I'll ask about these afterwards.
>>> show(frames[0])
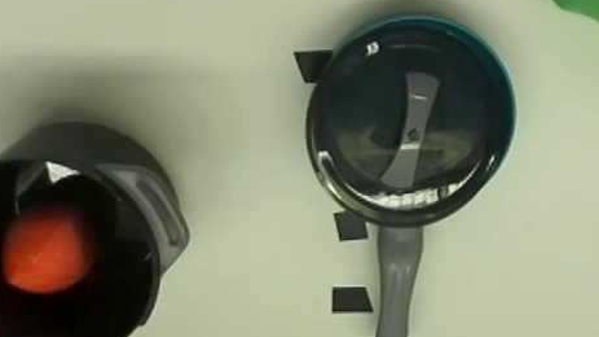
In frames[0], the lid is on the right.
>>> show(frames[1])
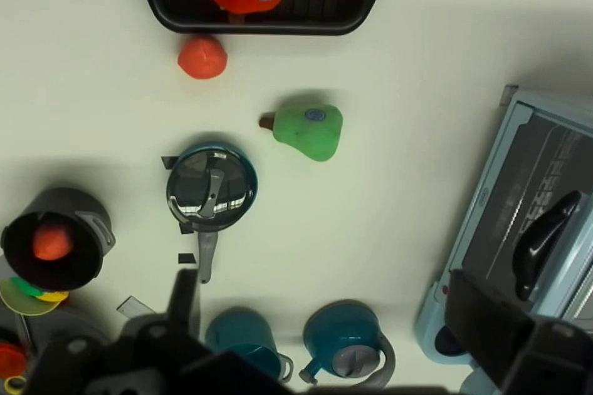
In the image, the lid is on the left.
